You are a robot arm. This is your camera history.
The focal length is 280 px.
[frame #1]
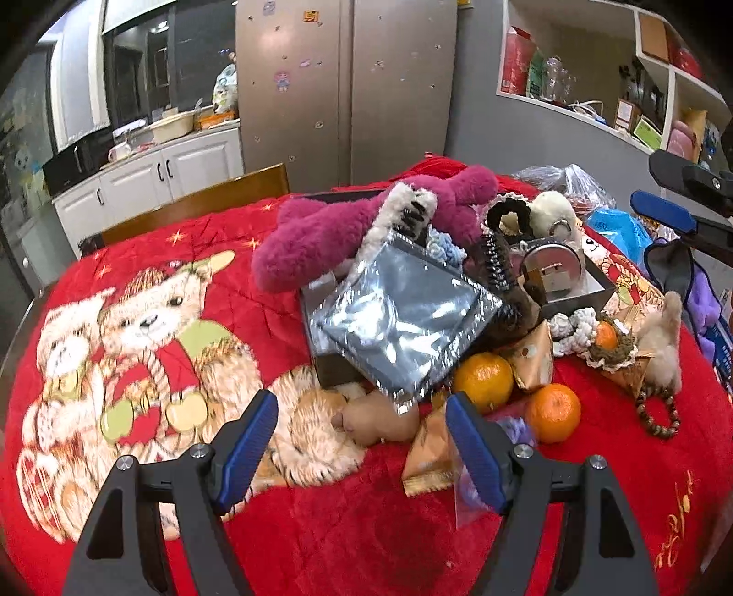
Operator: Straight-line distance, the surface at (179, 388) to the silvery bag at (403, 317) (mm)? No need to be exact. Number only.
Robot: 160
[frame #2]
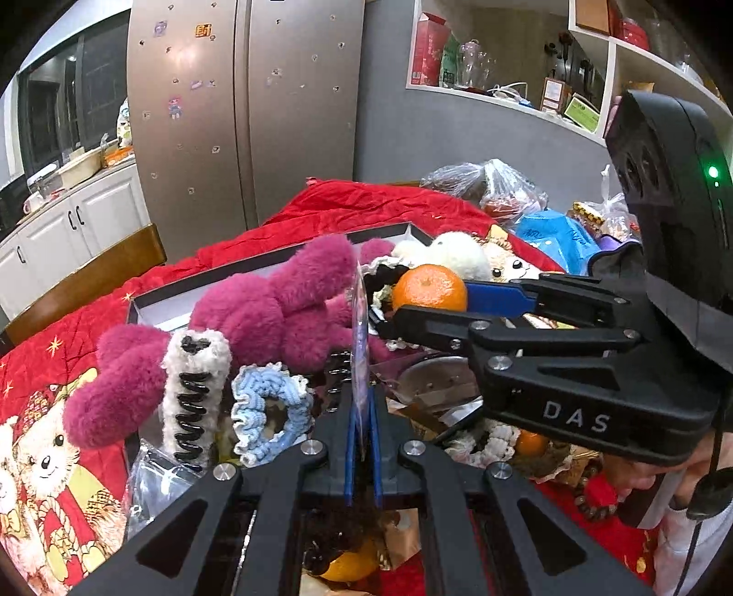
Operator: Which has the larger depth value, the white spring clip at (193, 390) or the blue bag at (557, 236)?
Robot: blue bag
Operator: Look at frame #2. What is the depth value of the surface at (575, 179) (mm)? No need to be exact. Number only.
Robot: 478
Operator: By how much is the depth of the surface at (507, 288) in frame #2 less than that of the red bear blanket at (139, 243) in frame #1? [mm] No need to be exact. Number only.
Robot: 166
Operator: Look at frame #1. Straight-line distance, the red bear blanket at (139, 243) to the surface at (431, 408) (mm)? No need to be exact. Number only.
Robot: 415
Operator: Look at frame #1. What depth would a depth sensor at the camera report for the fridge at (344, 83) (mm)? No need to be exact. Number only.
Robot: 803
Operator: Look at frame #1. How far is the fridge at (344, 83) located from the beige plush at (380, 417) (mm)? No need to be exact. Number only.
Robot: 1158
